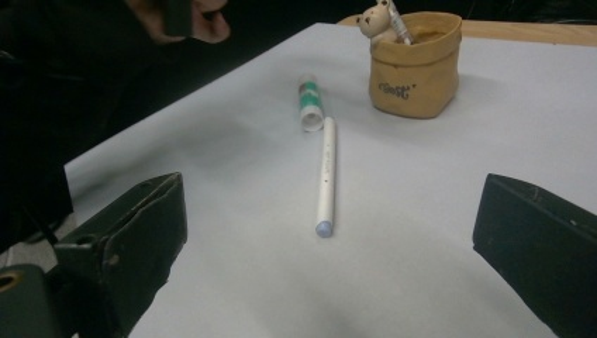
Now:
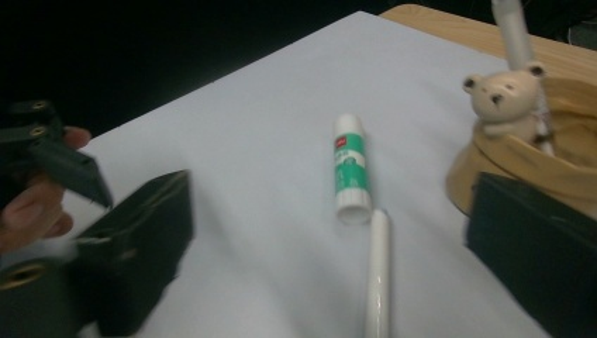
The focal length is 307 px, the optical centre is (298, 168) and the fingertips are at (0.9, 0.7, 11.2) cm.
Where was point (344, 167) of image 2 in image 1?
[304, 98]
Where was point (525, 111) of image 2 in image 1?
[386, 25]
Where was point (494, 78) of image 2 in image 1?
[366, 10]
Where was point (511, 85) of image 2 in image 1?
[373, 11]
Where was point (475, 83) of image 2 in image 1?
[359, 18]
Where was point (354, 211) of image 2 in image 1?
[312, 119]
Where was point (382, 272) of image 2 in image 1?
[330, 151]
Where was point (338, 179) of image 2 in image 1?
[301, 105]
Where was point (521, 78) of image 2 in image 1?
[378, 7]
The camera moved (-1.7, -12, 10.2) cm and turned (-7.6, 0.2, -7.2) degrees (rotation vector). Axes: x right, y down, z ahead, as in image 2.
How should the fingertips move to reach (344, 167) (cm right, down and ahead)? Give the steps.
Match in image 1: (304, 98)
Lens distortion: small
With the camera's turn undone = (304, 98) rotated by (7.6, -0.2, 7.2) degrees = (315, 55)
Disparity in y = 55 - 167 = -112 px
Pixels from centre = 55 - 168 = -113 px
Depth = (focal length × move down - pixels from centre × move ahead) / disparity = (307 × (-12) - (-113) × 10.2) / (-112) = (-3684 - (-1152.6)) / (-112) = -2531.4 / (-112) = 22.6 cm
Right of the camera = (x - centre x) × depth / focal length = (344 - 298) × 22.6 / 307 = 3.4 cm
Down from the camera = (y - centre y) × depth / focal length = (167 - 168) × 22.6 / 307 = -0.1 cm
From the fingertips = (right, down, depth) - fingertips = (3.4, -0.1, 22.6) - (0.9, 0.7, 11.2) = (2.5, -0.8, 11.4) cm
Between the fingers? no
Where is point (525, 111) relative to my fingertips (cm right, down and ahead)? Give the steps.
Match in image 1: (386, 25)
Lens distortion: small
With the camera's turn undone = (386, 25) rotated by (7.6, -0.2, 7.2) degrees = (412, -14)
Disparity in y = -14 - 111 = -125 px
Pixels from centre = -14 - 168 = -182 px
Depth = (focal length × move down - pixels from centre × move ahead) / disparity = (307 × (-12) - (-182) × 10.2) / (-125) = (-3684 - (-1856.4)) / (-125) = -1827.6 / (-125) = 14.6 cm
Right of the camera ≈ 11.0 cm
Down from the camera ≈ -2.7 cm
From the fingertips = (right, down, depth) - fingertips = (11.0, -2.7, 14.6) - (0.9, 0.7, 11.2) = (10.1, -3.4, 3.4) cm
Between the fingers? no
